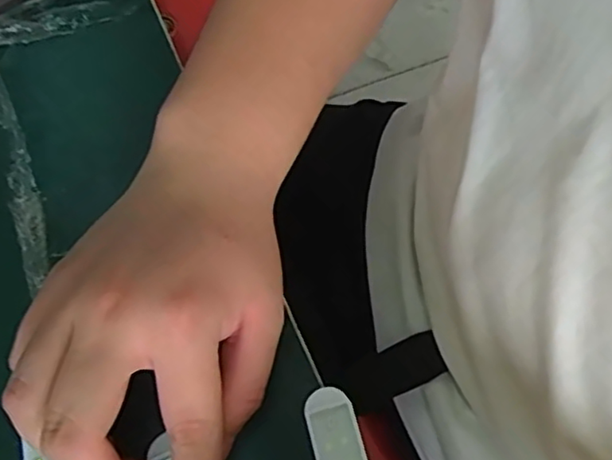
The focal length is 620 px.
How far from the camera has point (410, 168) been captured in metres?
0.367

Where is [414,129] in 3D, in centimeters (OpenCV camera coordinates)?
(6.8, -6.3, 38.1)

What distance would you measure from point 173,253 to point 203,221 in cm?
1.9

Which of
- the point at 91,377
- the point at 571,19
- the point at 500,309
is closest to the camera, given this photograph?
the point at 571,19

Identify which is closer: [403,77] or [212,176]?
[212,176]

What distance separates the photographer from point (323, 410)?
263 mm

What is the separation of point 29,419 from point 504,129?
204 mm

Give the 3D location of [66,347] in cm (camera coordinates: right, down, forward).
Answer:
(-8.4, 4.1, 22.6)

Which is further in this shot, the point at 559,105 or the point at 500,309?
the point at 500,309

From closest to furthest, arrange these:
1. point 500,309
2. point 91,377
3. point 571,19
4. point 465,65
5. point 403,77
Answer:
1. point 571,19
2. point 91,377
3. point 500,309
4. point 465,65
5. point 403,77

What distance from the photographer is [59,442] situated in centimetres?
21.2

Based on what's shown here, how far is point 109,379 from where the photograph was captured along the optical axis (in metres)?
0.222

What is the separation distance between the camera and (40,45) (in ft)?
1.165

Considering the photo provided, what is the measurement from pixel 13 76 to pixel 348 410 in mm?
253

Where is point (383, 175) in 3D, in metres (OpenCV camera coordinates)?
(0.051, -0.036, 0.396)

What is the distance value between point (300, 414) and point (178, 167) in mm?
116

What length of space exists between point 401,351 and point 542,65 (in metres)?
0.166

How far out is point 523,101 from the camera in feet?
0.765

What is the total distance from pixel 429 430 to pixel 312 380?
8.6 centimetres

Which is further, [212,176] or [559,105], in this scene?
[212,176]

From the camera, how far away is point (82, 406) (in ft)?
0.706

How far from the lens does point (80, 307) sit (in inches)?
9.12

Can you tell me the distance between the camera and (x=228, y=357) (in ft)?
0.820
